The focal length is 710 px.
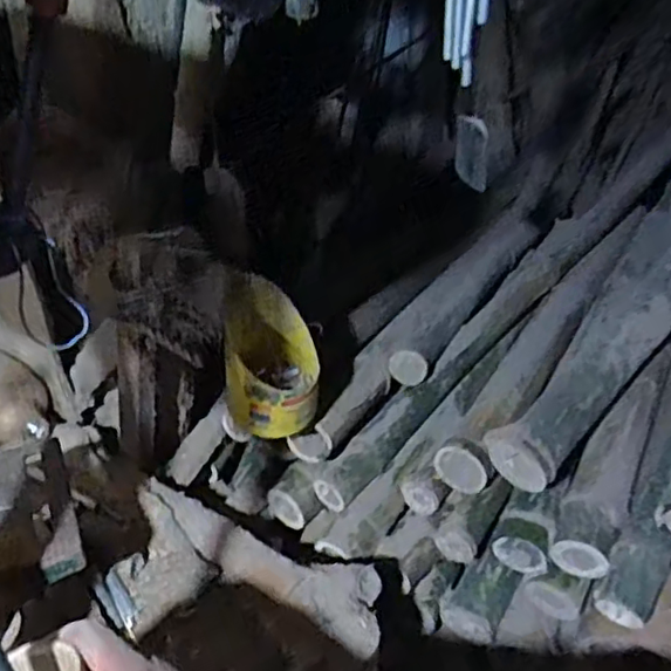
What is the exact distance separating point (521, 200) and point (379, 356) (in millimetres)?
859

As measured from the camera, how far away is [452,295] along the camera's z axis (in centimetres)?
102.3

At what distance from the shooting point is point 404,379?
0.89 meters

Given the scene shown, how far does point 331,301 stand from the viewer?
50.68 inches

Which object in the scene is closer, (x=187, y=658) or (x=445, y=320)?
(x=187, y=658)

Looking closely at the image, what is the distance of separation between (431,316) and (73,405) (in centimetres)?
48.0

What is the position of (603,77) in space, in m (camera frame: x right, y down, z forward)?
(0.673, -0.646, 1.807)

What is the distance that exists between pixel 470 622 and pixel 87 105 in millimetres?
696

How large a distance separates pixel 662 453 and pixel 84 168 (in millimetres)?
682

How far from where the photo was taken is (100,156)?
0.74m

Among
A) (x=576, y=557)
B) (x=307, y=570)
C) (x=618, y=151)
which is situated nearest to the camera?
(x=307, y=570)

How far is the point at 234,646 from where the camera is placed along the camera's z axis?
0.60 m

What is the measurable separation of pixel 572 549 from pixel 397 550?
189mm

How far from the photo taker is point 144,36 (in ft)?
2.44

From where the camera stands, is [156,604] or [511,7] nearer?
[156,604]

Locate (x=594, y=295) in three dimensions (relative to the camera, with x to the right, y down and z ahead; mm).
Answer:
(396, -61, 1102)

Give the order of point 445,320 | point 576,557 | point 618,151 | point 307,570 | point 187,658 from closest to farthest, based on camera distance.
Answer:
point 187,658 < point 307,570 < point 576,557 < point 445,320 < point 618,151

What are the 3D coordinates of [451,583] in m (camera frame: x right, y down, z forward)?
(0.138, 0.296, 0.854)

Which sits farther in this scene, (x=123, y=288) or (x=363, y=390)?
(x=363, y=390)

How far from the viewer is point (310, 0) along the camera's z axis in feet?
2.35

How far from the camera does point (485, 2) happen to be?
1.928 feet

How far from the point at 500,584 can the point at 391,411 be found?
0.774 feet

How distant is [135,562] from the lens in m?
0.68
